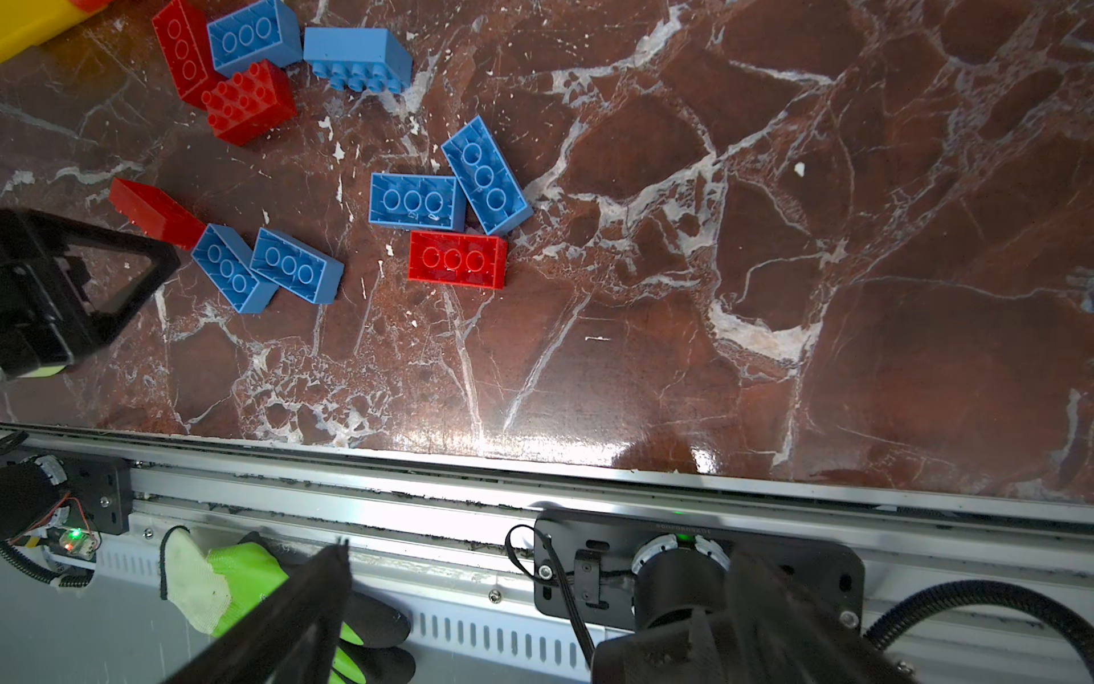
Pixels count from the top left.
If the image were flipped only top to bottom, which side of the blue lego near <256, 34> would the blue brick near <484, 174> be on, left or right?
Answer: right
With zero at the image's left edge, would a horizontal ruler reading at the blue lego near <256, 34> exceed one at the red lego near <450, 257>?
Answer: no
